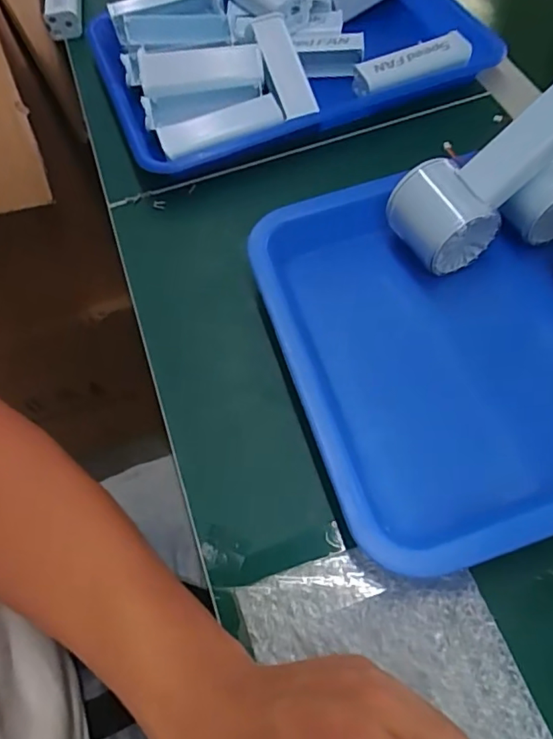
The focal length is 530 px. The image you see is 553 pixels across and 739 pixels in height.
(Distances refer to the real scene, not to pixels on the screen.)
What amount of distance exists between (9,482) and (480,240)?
0.33 m

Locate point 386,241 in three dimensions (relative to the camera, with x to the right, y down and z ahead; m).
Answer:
(0.083, -0.095, 0.395)

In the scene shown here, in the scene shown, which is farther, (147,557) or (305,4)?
(305,4)

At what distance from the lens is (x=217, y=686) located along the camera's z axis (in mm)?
232

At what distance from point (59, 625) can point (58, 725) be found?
0.09m

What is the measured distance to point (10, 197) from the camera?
48.1cm

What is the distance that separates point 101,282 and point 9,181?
0.26 metres

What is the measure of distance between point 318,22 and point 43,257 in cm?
43.8

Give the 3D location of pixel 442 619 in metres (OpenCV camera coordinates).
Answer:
(0.085, 0.127, 0.265)

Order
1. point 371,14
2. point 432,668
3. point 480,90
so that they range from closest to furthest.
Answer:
1. point 432,668
2. point 480,90
3. point 371,14

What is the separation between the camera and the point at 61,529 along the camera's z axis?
0.954 ft

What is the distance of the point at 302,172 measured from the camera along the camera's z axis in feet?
1.52

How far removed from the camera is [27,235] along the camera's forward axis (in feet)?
2.24

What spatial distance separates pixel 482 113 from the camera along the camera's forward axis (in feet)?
1.56

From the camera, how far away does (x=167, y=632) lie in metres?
0.25

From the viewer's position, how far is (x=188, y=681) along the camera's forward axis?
235mm

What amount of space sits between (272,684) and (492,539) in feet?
0.41

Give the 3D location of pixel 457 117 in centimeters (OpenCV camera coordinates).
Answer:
(16.2, -22.5, 47.2)

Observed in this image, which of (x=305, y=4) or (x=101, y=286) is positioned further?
(x=101, y=286)

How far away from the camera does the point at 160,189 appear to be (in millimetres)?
443

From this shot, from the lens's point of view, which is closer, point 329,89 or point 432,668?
point 432,668

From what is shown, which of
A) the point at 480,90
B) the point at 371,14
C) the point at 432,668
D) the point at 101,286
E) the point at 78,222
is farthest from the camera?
the point at 101,286
